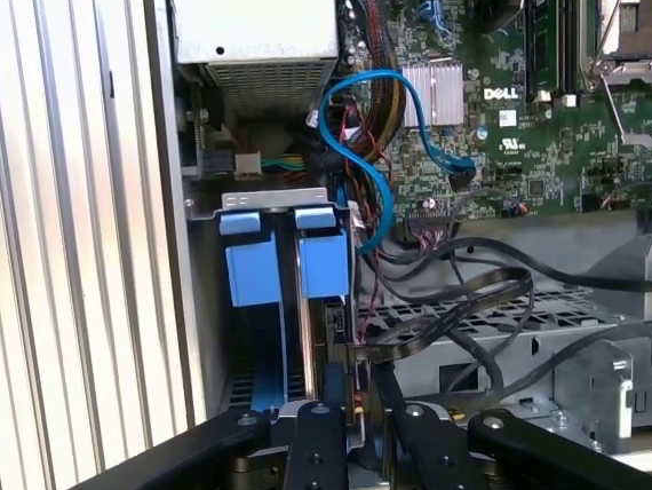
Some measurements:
Find the real distance, not the image one, between the surface at (15, 97) and the surface at (188, 243).
a) 11 cm
b) 2 cm
c) 5 cm
d) 23 cm

d)

How much distance lies between the surface at (37, 156) and the surface at (597, 206), point to point?
a) 42 cm
b) 27 cm

a)

So how far is the surface at (281, 48) from the surface at (7, 349)?
a) 19 cm
b) 30 cm
c) 13 cm

b)

Which one's further back, the surface at (281, 48) or the surface at (37, 156)?
a) the surface at (281, 48)
b) the surface at (37, 156)

b)

depth check: the surface at (597, 206) beyond the surface at (188, 243)?
a) No
b) Yes

b)

Is the surface at (15, 97) nearer than 60 cm to the camera or not?
a) Yes
b) No

a)

From where this photo was taken, how far away is the surface at (7, 349)?
a) 47 cm
b) 32 cm

b)

